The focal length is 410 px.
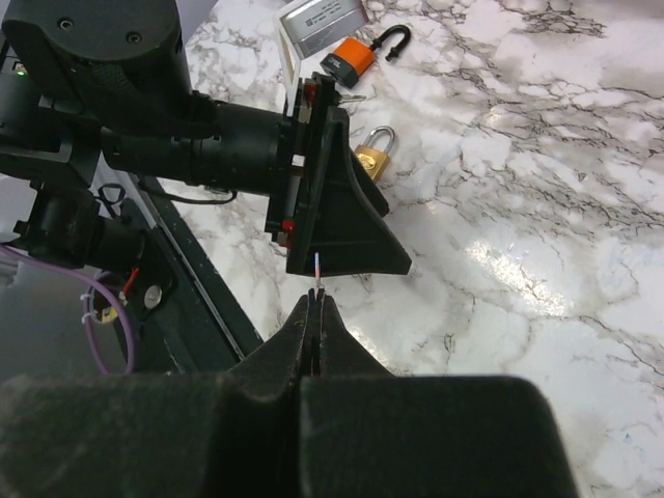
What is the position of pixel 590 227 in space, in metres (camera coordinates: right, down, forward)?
(0.174, -0.016, 0.274)

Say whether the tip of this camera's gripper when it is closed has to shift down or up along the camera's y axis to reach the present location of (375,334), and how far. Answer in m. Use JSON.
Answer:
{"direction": "down", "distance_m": 0.048}

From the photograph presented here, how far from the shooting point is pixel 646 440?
0.227 meters

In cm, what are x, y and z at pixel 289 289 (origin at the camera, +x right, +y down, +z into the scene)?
(-4.3, 3.7, 39.0)

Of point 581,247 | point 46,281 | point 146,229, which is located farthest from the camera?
point 46,281

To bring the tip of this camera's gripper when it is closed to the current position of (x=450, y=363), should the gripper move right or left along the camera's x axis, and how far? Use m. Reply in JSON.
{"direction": "right", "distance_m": 0.090}

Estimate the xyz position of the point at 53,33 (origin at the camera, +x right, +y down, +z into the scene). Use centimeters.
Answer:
(-11.4, -8.8, 16.3)

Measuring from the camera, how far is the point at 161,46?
6.83 inches

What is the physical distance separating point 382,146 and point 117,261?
347 millimetres

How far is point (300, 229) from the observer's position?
0.235 meters

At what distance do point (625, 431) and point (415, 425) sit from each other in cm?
27.4

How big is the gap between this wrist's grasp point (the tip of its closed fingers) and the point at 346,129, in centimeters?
10.2

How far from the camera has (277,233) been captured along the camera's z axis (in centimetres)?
26.4

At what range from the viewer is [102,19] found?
0.556ft

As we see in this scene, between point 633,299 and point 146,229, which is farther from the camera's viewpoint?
point 146,229

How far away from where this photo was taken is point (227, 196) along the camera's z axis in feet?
1.572

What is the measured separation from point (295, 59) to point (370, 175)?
6.45 inches

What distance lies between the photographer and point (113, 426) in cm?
3.2

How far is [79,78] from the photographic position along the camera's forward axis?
7.00 inches

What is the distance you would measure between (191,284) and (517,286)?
34.5 centimetres

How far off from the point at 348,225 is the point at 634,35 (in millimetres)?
261

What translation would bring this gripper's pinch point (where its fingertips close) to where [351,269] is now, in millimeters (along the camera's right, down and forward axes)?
(17, -8, 118)

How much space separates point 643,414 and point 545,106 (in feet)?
0.735

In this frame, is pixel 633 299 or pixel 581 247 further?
pixel 581 247

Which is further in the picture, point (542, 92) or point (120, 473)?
point (542, 92)

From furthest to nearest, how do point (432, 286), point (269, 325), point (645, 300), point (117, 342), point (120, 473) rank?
point (117, 342) > point (269, 325) > point (432, 286) > point (645, 300) > point (120, 473)

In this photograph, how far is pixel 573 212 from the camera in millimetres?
283
